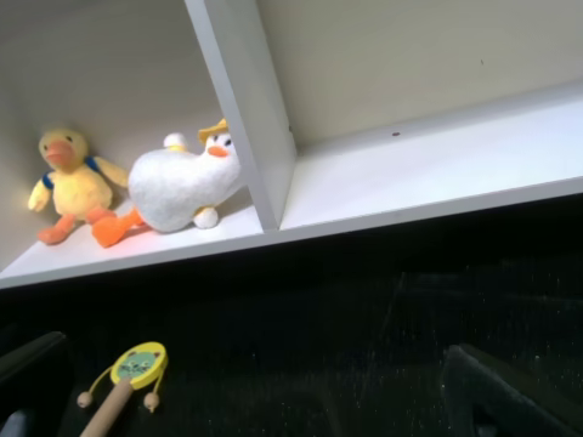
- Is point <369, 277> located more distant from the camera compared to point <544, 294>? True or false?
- True
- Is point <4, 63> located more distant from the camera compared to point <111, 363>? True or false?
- True
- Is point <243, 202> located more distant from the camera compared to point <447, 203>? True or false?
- True
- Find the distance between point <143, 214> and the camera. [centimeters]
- Approx. 35.6 centimetres
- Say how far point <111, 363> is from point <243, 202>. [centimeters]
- Approx. 20.1 centimetres
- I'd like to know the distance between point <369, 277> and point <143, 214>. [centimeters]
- Approx. 21.9 centimetres
